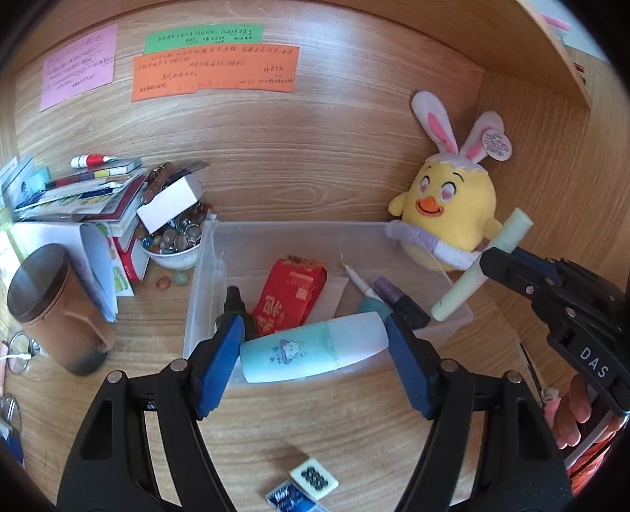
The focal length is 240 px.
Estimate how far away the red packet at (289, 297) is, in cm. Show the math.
Physical span ≈ 5.7 cm
Edges: (264, 286), (312, 308)
Span in pixels = √((312 − 264)² + (308 − 286)²) = 53 px
Distance from the camera = focal length × physical span ÷ span in pixels = 240 × 5.7 ÷ 53 = 25.8 cm
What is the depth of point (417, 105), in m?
0.289
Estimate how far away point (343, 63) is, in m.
0.241
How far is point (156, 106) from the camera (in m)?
0.210
